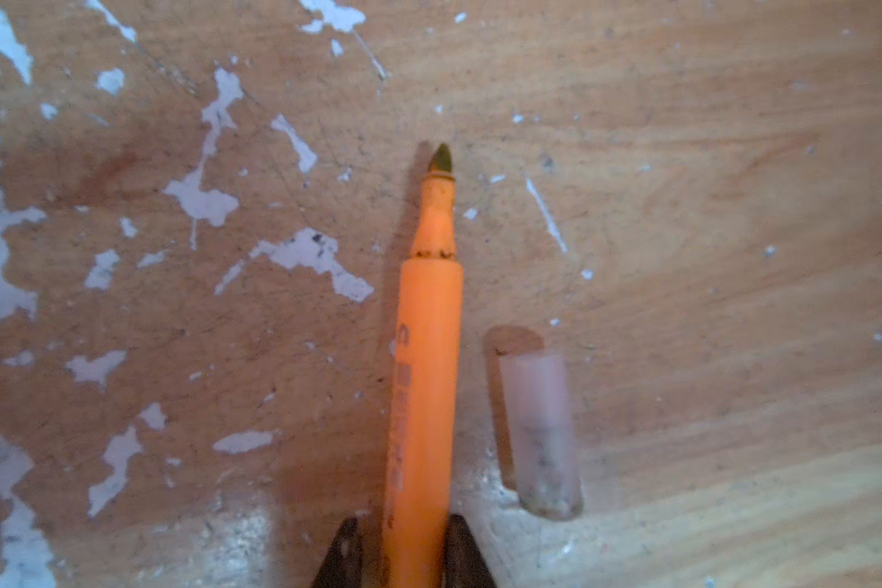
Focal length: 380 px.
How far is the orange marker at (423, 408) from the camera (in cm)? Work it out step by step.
Real span ≈ 1.4 cm
Endpoints: (391, 406), (454, 410)
Span in pixels = √((454 − 391)² + (410 − 406)²) = 63 px
Depth = focal length × real span ÷ span in pixels = 380 × 1.4 ÷ 63 = 8.4 cm
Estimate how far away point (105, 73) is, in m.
0.093
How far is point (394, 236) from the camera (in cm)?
9.8
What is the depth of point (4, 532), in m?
0.093
